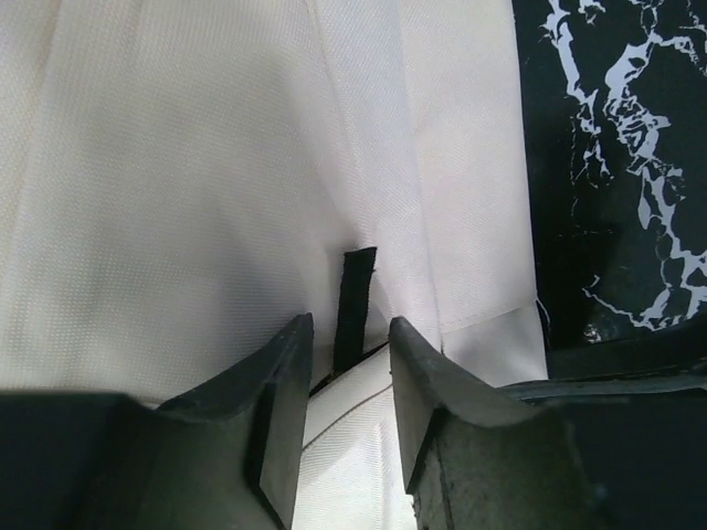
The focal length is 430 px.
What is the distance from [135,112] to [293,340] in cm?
7.0

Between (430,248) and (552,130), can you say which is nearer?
(430,248)

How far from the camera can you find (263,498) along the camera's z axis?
0.080m

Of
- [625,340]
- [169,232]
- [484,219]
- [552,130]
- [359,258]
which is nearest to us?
[169,232]

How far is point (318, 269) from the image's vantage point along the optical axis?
0.447 ft

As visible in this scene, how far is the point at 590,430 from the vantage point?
3.3 centimetres

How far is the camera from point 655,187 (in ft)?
0.679

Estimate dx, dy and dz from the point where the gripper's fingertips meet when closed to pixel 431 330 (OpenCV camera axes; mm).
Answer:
(31, 5, 17)

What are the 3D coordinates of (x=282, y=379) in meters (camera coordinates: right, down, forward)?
(-0.016, 0.024, 0.095)

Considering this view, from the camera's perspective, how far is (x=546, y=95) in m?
0.186

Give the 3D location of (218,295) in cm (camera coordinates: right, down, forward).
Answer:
(-3.9, 0.7, 12.1)

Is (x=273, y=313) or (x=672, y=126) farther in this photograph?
(x=672, y=126)

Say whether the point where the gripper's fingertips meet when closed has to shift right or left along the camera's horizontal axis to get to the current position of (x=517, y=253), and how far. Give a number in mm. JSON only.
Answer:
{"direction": "right", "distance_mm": 65}

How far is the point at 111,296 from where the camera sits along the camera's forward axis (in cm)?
10.8

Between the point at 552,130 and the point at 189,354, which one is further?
the point at 552,130

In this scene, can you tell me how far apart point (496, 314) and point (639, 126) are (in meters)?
0.113

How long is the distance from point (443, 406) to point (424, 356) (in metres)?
0.032

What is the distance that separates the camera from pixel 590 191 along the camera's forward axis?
7.94 inches

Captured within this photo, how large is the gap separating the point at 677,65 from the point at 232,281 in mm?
215

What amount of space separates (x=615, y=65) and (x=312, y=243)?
16.1 centimetres

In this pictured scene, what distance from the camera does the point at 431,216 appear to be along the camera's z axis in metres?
0.157

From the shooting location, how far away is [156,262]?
0.367 ft

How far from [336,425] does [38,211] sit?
0.346 feet

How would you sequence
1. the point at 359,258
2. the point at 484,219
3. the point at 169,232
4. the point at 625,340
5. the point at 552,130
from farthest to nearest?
the point at 625,340
the point at 552,130
the point at 484,219
the point at 359,258
the point at 169,232

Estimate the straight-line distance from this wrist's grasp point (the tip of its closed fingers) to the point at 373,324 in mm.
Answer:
8

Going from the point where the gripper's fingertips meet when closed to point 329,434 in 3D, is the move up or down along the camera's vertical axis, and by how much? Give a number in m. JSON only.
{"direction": "down", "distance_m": 0.037}

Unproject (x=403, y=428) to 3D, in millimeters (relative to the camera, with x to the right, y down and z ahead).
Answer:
(13, 44, 119)
